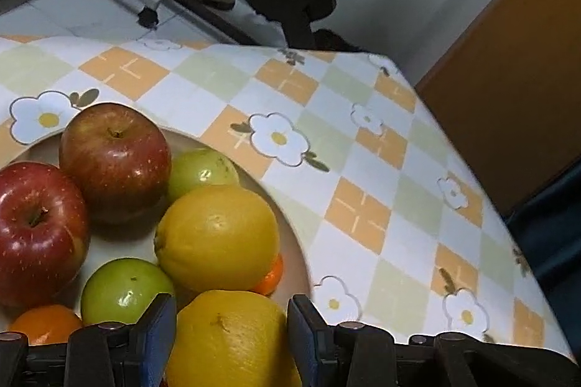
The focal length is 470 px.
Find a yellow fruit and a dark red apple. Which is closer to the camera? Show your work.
Yellow fruit: pixel (216, 237), depth ~ 21.4 cm
Dark red apple: pixel (26, 226), depth ~ 19.1 cm
Comparison: 19.1 < 21.4
Closer to the camera: dark red apple
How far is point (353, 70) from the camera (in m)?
0.504
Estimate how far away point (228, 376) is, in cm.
14.8
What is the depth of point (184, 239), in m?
0.212
